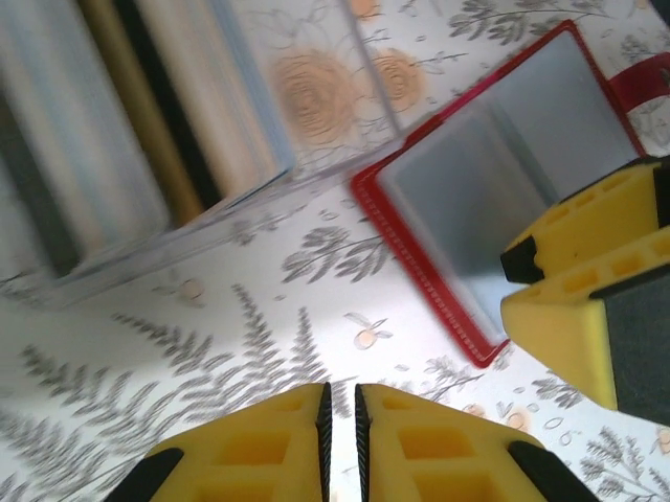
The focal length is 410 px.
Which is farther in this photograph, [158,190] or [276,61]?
[276,61]

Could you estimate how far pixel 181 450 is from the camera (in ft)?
0.205

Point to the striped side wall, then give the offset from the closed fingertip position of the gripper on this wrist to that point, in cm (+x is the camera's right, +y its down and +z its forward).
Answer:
(126, 136), offset (-5.4, -6.3, 0.5)

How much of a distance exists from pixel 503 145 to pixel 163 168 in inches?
6.41

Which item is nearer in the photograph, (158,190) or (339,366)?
(158,190)

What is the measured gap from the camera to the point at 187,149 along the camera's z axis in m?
0.100

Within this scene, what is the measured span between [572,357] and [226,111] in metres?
0.115

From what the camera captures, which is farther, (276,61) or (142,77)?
(276,61)

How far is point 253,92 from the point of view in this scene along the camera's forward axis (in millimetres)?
100

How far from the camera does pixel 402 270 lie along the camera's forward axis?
18.1 cm

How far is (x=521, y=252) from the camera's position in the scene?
0.171 meters

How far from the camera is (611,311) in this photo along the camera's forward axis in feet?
0.338

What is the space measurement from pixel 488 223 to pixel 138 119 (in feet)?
0.508

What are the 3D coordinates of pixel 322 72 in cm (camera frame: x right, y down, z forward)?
(-0.7, -7.7, 17.6)

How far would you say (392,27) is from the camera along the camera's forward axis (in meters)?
0.187

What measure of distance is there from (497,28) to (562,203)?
0.325 feet

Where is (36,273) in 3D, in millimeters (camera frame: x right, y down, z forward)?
(-105, 8, 140)

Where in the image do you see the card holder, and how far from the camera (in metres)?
[482,199], 0.195 metres

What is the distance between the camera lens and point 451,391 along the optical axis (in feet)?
0.606
